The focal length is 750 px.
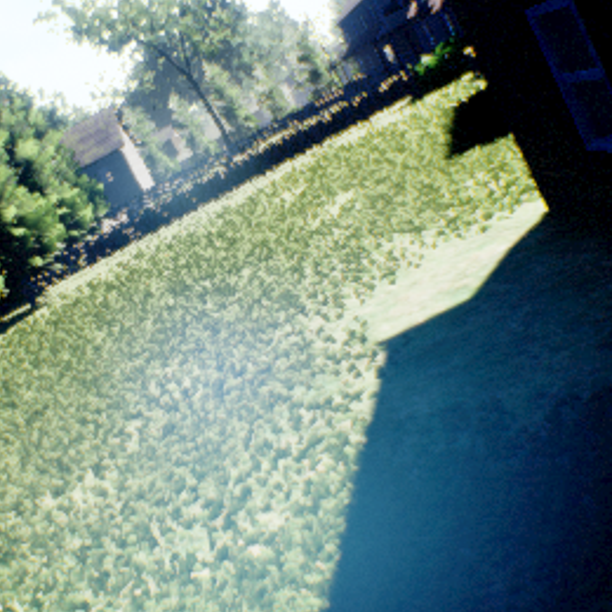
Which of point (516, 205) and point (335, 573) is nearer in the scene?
point (335, 573)

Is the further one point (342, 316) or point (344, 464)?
point (342, 316)

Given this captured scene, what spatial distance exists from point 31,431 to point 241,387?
462 cm

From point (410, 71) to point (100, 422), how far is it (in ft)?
91.5

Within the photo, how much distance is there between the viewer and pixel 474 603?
14.0ft

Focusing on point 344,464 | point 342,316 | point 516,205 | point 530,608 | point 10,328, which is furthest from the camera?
point 10,328

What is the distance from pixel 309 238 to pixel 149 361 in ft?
15.6

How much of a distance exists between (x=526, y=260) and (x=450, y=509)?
4.39m

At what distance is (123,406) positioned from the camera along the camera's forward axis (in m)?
10.5

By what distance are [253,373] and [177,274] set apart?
10813mm

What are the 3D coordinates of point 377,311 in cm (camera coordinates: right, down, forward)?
(83, 5, 955)

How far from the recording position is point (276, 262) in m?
15.0

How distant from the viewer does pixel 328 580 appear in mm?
4971

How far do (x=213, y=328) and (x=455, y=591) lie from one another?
848 centimetres

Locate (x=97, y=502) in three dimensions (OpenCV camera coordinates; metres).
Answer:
(-2.25, 2.10, 7.96)

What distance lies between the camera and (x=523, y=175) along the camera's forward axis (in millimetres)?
12070

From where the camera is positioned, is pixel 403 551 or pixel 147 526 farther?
pixel 147 526

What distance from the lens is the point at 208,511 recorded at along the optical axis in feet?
21.4

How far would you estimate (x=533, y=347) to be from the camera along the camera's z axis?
6809mm

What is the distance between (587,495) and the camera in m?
4.77

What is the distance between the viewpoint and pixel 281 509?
19.9ft

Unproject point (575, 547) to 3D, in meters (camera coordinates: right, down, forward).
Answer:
(1.38, 1.26, 4.33)

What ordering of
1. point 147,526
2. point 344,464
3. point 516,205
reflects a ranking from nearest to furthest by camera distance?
point 344,464 < point 147,526 < point 516,205
